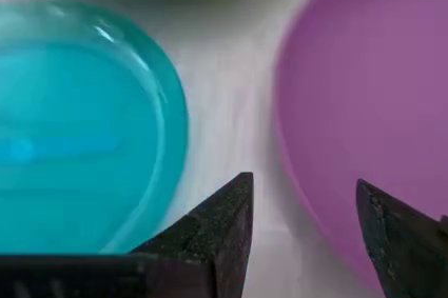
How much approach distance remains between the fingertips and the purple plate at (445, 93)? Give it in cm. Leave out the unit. 7.6
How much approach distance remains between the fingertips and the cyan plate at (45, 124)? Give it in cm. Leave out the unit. 5.4
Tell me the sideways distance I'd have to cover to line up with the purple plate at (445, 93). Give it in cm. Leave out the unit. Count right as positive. 8.1
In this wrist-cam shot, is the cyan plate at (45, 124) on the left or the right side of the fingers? left
